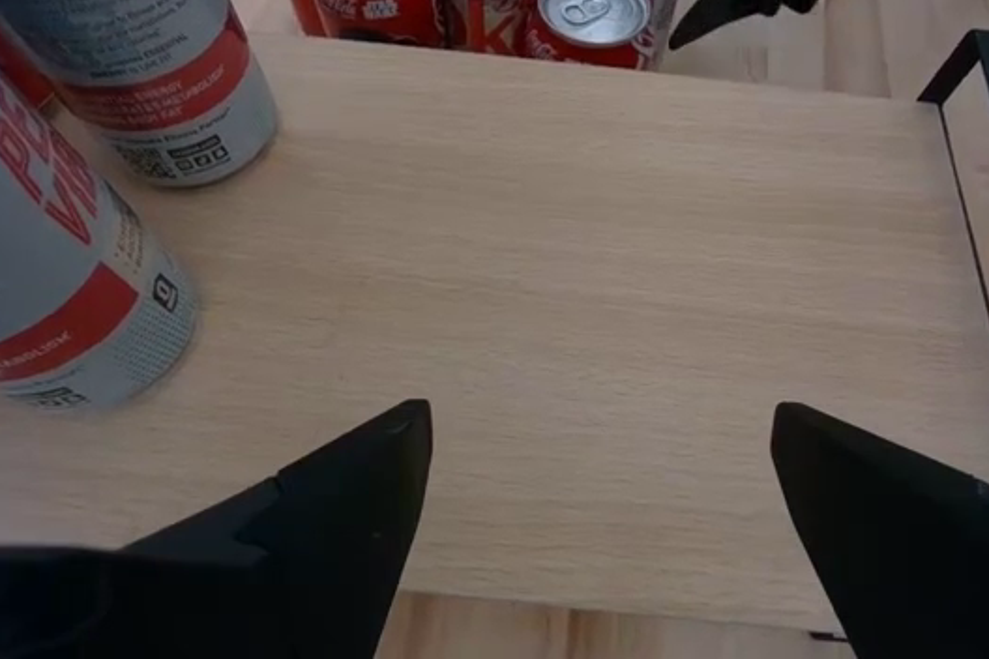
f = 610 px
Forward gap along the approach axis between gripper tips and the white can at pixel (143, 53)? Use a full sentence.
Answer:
The remaining forward travel before the fingers are even with the white can at pixel (143, 53) is 0.076 meters.
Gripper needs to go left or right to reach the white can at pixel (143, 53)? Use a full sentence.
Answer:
Measured against the claw, the white can at pixel (143, 53) lies left.
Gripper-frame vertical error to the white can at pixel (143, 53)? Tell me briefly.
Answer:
It's 0.069 meters up.
